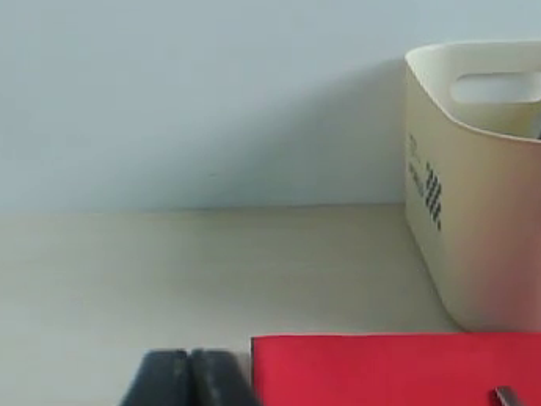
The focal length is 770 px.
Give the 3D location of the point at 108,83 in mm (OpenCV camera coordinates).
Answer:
(-139, -103, 655)

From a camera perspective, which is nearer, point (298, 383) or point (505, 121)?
point (298, 383)

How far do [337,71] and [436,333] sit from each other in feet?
0.801

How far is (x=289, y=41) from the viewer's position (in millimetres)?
648

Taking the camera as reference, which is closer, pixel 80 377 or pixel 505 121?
pixel 80 377

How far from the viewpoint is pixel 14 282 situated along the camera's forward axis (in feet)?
1.921

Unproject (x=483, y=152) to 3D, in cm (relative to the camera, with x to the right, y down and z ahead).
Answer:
(12.6, -3.0, 47.9)

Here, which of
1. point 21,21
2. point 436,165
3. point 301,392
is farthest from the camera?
point 21,21

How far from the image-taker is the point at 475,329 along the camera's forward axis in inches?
21.00

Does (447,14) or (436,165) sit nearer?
(436,165)

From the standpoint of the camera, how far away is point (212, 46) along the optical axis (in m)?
0.646

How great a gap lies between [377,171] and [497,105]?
0.114 m

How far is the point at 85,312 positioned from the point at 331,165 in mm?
267

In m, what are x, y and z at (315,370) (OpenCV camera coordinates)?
(0.027, 0.101, 0.472)

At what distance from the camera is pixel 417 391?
0.461 meters

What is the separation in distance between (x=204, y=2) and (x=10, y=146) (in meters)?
0.216

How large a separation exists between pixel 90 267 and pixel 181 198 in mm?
128

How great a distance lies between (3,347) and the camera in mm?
506

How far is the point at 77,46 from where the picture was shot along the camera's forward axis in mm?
638

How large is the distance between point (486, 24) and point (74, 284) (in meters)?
0.392

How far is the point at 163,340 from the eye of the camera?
0.515m

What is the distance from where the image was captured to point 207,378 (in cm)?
10.4

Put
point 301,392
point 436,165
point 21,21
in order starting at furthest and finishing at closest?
1. point 21,21
2. point 436,165
3. point 301,392
